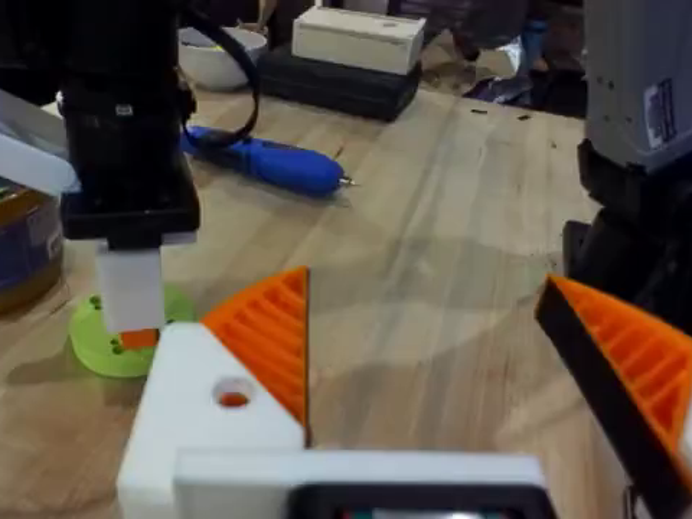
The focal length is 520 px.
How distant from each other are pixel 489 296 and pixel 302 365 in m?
0.356

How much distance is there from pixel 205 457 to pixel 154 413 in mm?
26

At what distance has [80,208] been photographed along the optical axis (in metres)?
0.237

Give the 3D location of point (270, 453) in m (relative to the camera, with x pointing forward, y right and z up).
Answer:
(0.103, -0.015, -0.039)

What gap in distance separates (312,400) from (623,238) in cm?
28.6

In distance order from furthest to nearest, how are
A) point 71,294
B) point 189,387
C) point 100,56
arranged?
point 71,294 → point 100,56 → point 189,387

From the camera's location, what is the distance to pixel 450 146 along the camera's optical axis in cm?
75.6

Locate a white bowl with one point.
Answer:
(219,56)

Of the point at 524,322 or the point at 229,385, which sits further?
the point at 524,322

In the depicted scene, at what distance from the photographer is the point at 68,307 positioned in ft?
1.297

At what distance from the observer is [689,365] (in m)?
0.174

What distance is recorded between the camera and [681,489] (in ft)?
0.518

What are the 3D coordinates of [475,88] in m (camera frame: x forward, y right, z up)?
(1.545, 0.365, 0.488)

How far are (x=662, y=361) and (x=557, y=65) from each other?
1677mm

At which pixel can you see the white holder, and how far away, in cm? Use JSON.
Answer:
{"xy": [202, 418], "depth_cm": 12.2}

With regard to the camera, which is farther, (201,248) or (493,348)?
(201,248)

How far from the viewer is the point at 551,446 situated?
13.96 inches

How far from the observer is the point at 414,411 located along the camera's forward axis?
361 millimetres

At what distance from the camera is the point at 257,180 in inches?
23.75
